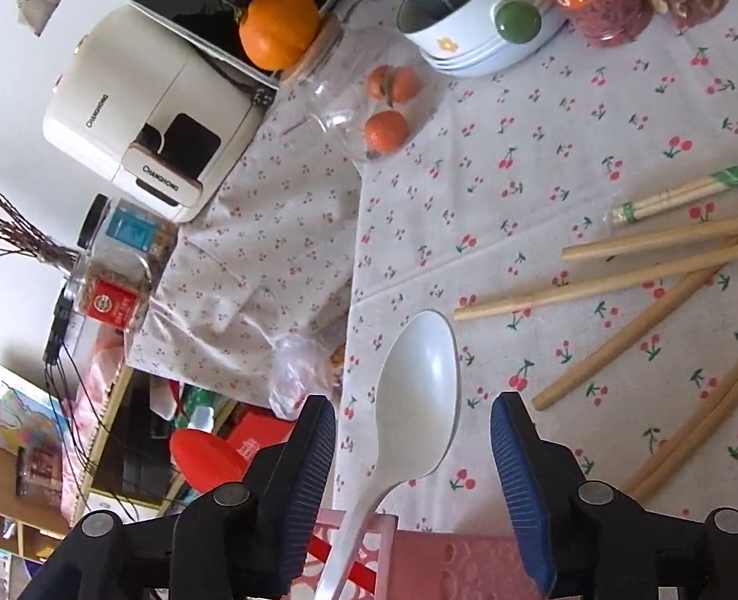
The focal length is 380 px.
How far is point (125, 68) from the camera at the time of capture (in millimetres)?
496

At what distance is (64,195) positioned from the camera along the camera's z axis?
31.40 inches

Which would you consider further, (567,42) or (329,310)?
(329,310)

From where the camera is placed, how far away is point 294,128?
581mm

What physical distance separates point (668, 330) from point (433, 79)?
36.1 centimetres

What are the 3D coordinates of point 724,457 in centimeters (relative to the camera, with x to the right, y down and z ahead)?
(13.7, 6.5, 13.3)

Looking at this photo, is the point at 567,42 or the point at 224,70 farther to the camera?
the point at 224,70

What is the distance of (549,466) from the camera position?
0.084m

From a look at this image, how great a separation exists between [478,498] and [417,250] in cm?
19.0

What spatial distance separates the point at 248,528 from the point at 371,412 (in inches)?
9.92

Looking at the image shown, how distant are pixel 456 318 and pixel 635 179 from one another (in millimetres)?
138

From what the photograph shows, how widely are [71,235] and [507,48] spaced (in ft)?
3.092

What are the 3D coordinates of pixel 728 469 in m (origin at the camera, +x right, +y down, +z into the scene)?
(0.137, 0.069, 0.129)

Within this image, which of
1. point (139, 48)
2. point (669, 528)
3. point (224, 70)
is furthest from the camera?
point (224, 70)

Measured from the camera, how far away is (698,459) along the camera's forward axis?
0.142 metres

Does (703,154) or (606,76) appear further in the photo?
(606,76)

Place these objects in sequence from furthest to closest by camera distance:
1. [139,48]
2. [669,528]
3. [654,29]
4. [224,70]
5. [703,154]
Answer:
[224,70] > [139,48] > [654,29] > [703,154] > [669,528]

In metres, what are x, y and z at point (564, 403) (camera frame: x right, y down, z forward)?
(0.095, 0.052, 0.208)

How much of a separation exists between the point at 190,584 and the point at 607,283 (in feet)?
0.701

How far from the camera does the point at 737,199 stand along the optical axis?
0.527ft

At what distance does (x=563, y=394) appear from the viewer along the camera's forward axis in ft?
0.683

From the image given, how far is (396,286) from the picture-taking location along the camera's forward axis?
1.153 ft

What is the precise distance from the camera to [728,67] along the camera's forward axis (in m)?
0.174
